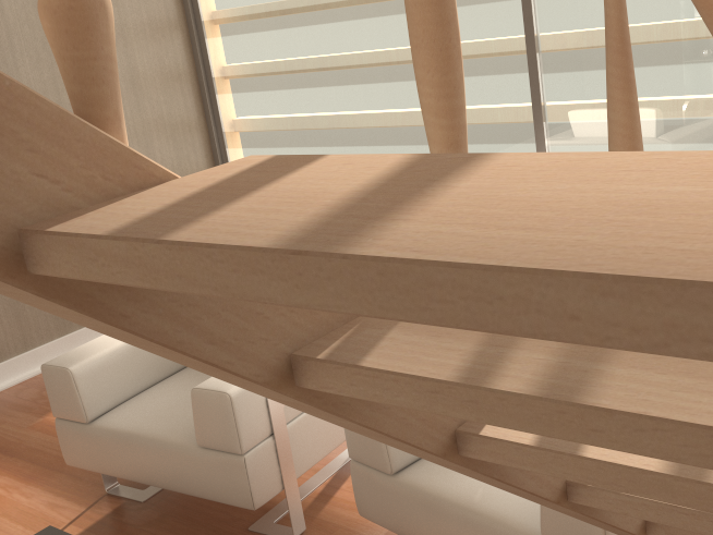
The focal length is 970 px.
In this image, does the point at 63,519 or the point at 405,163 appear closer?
the point at 405,163

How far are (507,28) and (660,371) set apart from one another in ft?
12.6

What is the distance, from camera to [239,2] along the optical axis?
529cm

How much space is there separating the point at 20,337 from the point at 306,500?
2258 mm

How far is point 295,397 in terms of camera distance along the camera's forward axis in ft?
2.69

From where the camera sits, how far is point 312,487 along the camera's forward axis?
132 inches

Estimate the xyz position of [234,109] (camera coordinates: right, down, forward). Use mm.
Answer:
(-700, -910, 5574)

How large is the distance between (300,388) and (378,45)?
414 centimetres

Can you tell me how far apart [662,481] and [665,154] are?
427 millimetres

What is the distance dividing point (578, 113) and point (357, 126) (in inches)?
50.6

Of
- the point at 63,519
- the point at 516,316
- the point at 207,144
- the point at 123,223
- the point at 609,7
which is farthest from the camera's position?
the point at 207,144

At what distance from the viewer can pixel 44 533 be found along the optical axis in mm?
2740

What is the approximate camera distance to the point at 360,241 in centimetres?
45

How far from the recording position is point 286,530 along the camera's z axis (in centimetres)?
312

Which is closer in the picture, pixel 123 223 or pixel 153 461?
pixel 123 223

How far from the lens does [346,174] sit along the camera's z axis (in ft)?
2.03

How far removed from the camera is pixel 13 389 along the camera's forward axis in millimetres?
4777

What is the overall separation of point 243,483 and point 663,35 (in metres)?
2.41

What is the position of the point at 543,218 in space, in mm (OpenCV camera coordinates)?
(86, -22, 442)

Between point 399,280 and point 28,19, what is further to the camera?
point 28,19

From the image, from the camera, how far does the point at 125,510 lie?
3.42 metres

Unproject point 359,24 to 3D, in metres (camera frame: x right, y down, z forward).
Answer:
(0.01, -1.21, 4.81)

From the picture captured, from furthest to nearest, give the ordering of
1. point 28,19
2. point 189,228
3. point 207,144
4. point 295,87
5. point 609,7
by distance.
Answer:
point 207,144, point 295,87, point 28,19, point 609,7, point 189,228
